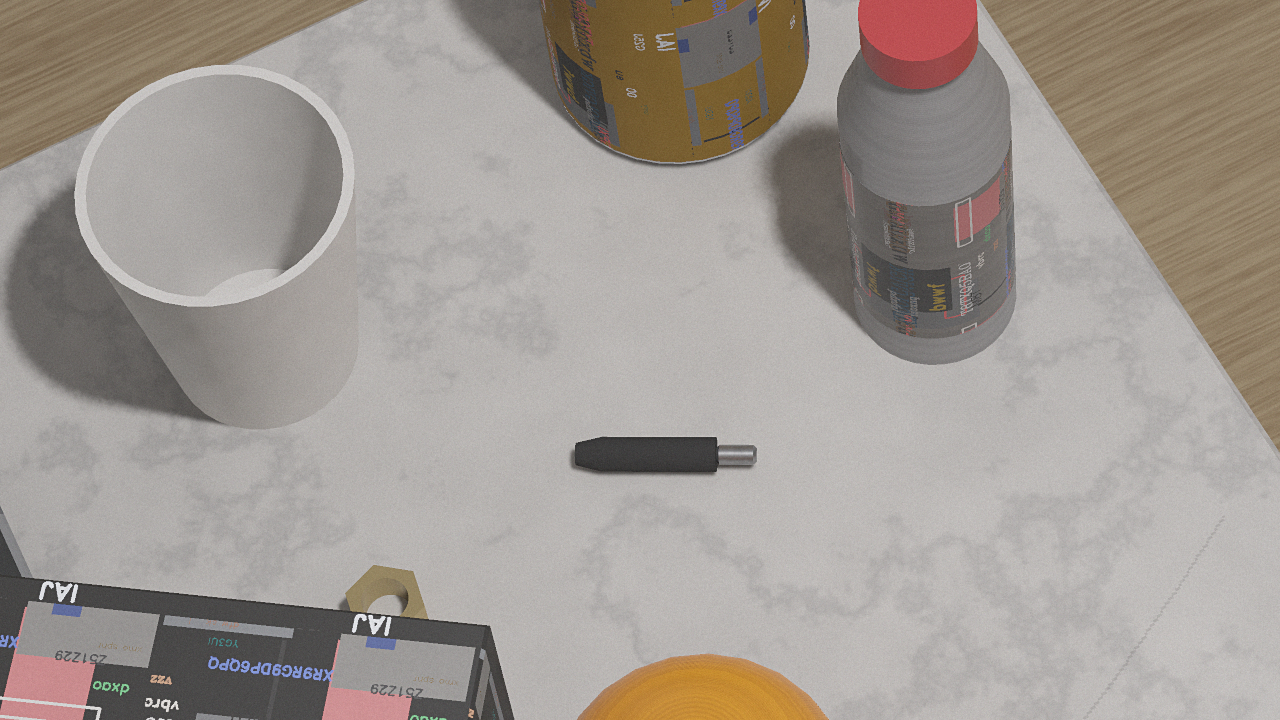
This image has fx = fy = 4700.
Tell me the distance from the viewpoint to the spot at [626, 131]. [meters] Round it.
about 1.3 m
distance the spot at [310, 396] and the bottle seen at [928, 181]
[meters] Round it.
about 0.2 m
Compute the depth of the plug seen at [660, 454] in camera coordinates. [meters] Round it.
about 1.3 m
Which is the far one, the bottle seen at [928, 181] or the spot at [1251, 278]?
the spot at [1251, 278]
